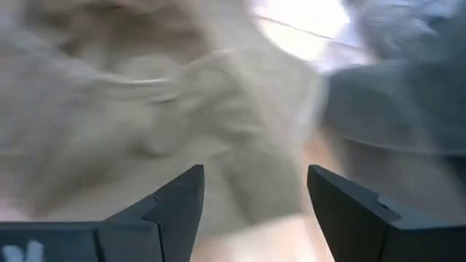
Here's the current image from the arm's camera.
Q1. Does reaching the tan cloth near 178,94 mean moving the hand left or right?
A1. left

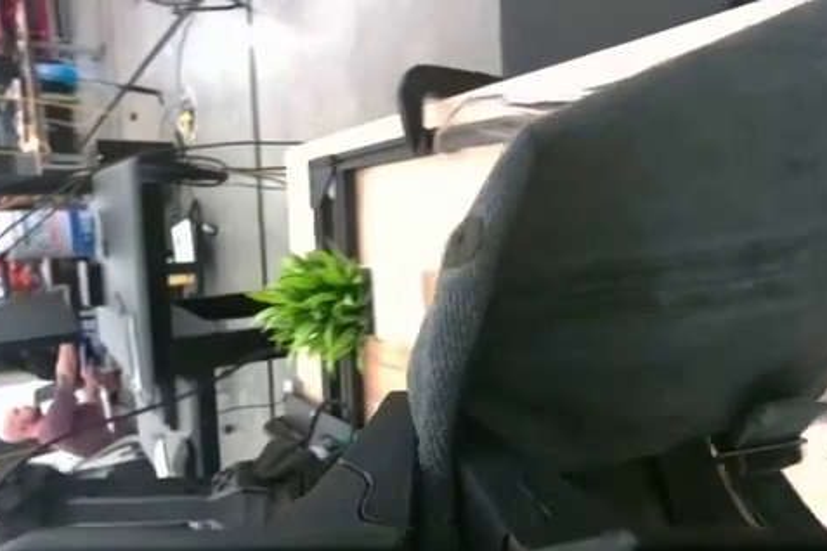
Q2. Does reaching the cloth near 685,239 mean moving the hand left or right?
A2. right

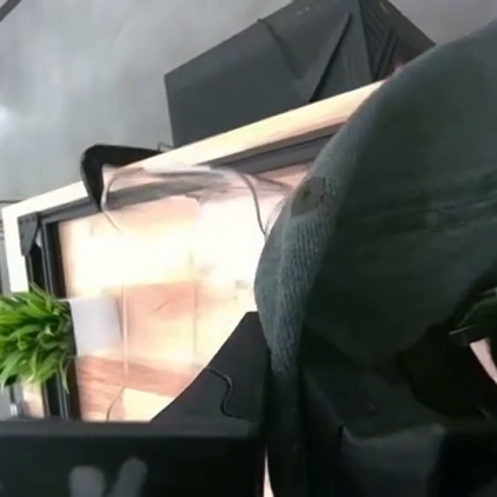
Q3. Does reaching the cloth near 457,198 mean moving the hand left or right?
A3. right

